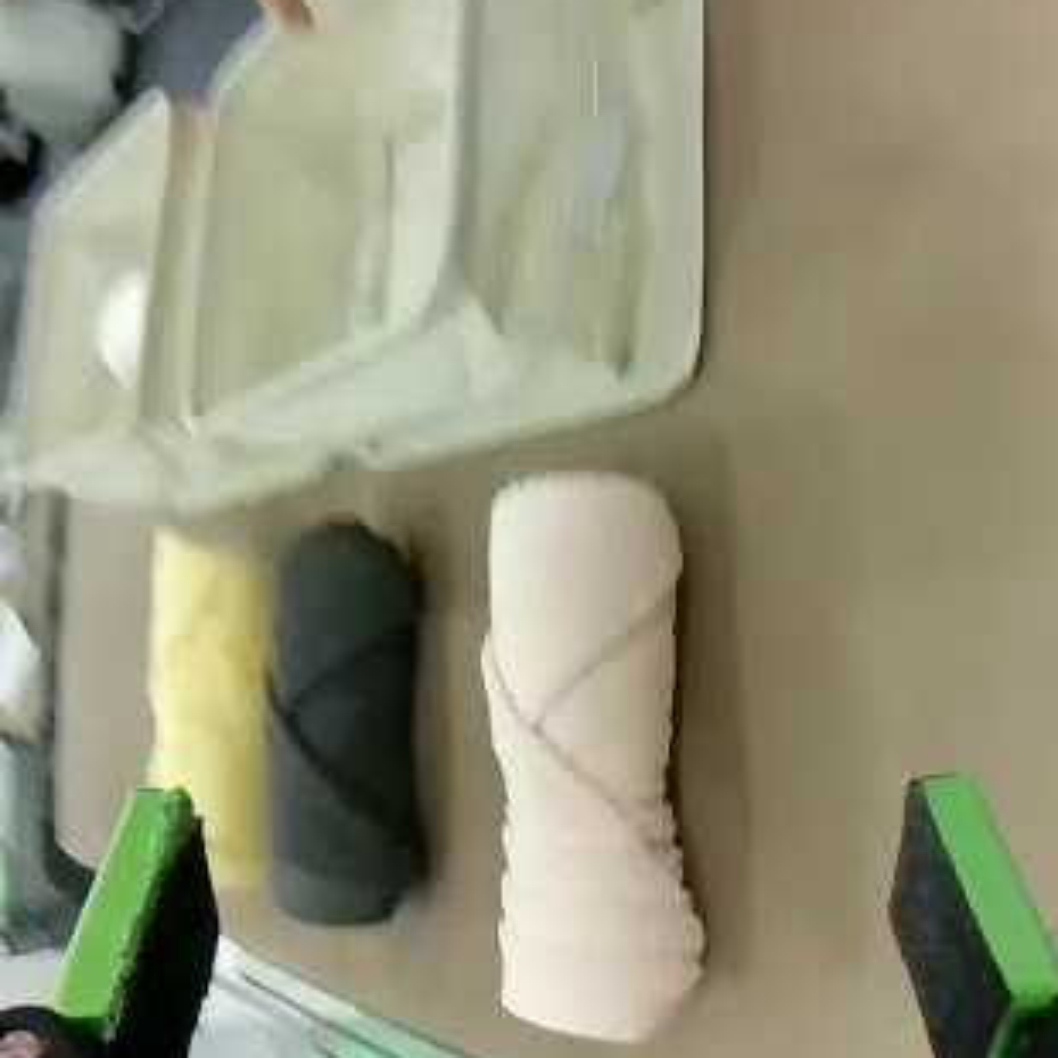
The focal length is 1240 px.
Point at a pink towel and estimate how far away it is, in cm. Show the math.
Pixel: (598, 933)
Opposite edges: (574, 475), (605, 1040)
Size in pixels = √((605 - 574)² + (1040 - 475)²) = 566 px
Actual size ≈ 21.8 cm
Depth = focal length × actual size / size in pixels = 1240 × 21.8 / 566 = 47.8 cm
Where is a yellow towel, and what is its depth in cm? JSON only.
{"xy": [213, 592], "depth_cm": 74.1}
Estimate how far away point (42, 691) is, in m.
1.939
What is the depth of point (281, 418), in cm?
58.2
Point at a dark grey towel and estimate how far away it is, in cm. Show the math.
Pixel: (349, 588)
Opposite edges: (344, 523), (344, 923)
Size in pixels = 923 - 523 = 400 px
Actual size ≈ 20.4 cm
Depth = focal length × actual size / size in pixels = 1240 × 20.4 / 400 = 63.2 cm
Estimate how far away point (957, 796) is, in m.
0.126
